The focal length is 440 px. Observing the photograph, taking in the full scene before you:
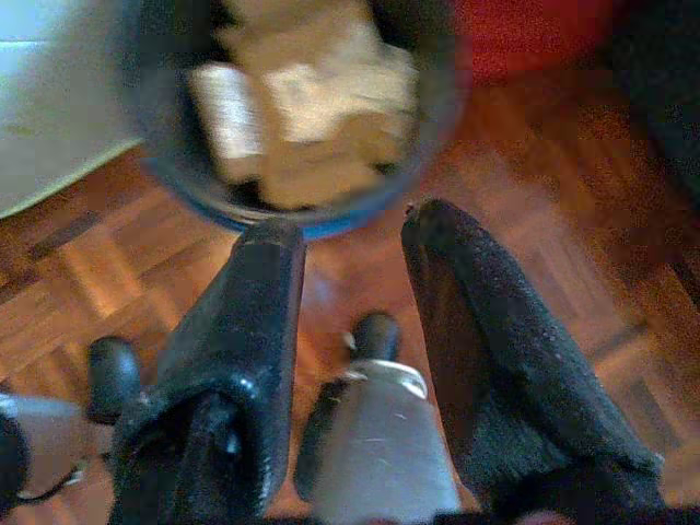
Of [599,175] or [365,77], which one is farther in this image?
[599,175]

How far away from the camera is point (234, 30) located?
1.580ft

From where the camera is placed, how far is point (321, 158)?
0.483 meters

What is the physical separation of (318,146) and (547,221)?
389 millimetres

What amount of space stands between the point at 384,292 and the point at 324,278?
9.2 cm

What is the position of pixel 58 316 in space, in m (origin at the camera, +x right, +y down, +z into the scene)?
(-0.440, 0.090, 0.666)

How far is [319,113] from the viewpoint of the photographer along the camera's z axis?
0.485m

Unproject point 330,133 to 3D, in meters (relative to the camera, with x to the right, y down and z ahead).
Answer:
(-0.021, -0.134, 0.483)

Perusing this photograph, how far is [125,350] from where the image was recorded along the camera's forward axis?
2.096 ft

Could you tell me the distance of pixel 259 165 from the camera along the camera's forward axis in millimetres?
489

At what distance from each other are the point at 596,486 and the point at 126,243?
2.339ft

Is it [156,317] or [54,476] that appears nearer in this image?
[54,476]

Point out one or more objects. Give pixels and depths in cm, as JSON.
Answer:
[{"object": "bin", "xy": [295, 111], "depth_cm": 48.6}]

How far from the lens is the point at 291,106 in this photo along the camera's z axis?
486 millimetres

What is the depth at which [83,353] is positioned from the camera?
663mm

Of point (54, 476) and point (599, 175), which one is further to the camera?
point (599, 175)

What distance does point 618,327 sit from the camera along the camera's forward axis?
0.664 meters

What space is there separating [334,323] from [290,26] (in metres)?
0.397
